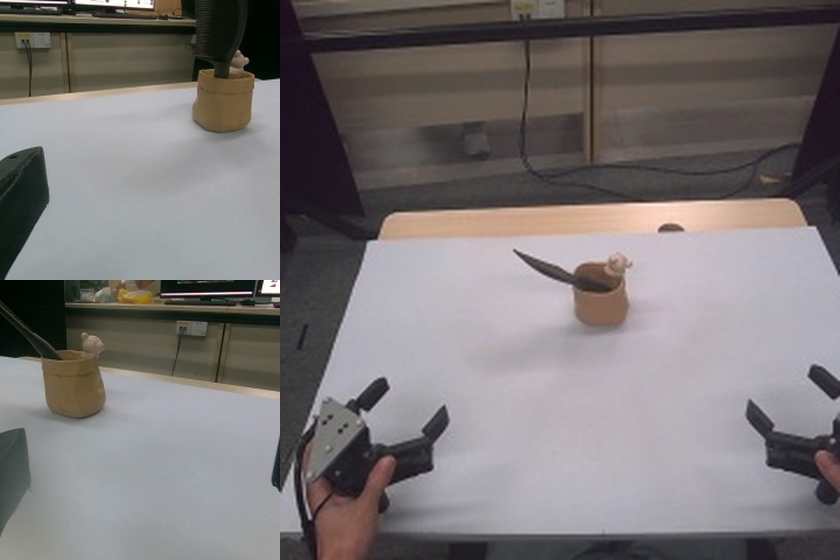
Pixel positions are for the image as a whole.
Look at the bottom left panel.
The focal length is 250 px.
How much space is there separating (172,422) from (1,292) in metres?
1.25

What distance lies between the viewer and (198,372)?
5.051 feet

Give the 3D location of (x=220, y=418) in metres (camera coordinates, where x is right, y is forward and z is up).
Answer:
(0.106, 0.346, 0.002)

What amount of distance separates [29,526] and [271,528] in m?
0.18

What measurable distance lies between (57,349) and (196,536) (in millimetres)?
1486

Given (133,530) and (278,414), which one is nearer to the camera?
(133,530)

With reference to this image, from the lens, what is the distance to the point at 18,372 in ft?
1.71

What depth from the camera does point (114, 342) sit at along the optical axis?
5.384 ft

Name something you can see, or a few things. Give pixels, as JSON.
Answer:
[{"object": "utensil", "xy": [11, 317]}]

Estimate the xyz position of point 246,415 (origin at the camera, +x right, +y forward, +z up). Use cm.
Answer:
(14.5, 35.4, 0.6)

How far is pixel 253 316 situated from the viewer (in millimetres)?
1306

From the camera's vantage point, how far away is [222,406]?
0.38 meters

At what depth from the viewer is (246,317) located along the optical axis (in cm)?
131.7

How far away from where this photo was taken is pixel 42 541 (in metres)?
0.17

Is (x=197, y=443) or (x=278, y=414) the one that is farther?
(x=278, y=414)

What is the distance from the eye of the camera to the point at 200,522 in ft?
0.63

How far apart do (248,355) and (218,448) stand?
4.263 feet

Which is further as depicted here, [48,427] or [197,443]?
[48,427]
